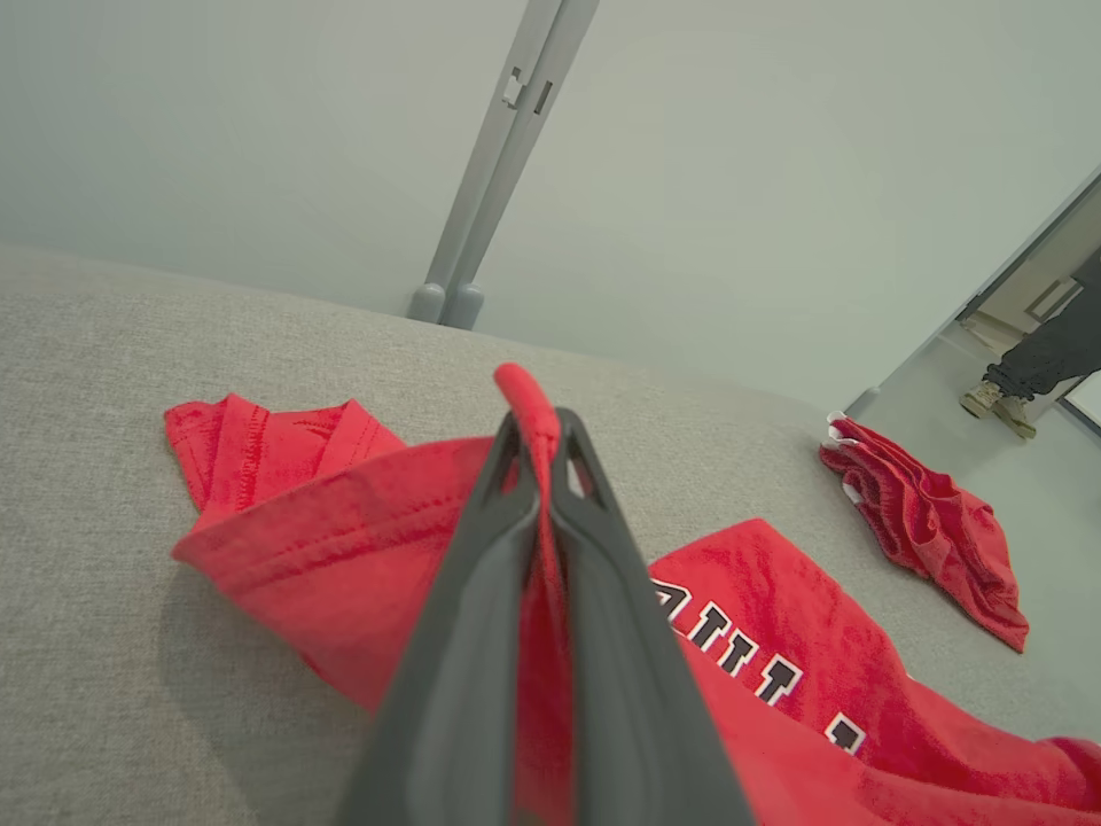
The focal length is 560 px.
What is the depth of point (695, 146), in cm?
66.6
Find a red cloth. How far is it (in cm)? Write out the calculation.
Position in the image: (932, 523)
Edge pixels: (903, 566), (959, 489)
Apparent span = sqrt((959 - 903)**2 + (566 - 489)**2) = 95 px
Actual span ~ 6.6 cm
Depth = focal length * actual span / apparent span = 560 * 6.6 / 95 = 38.9 cm
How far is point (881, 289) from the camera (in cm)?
93.0
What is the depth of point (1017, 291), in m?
3.731
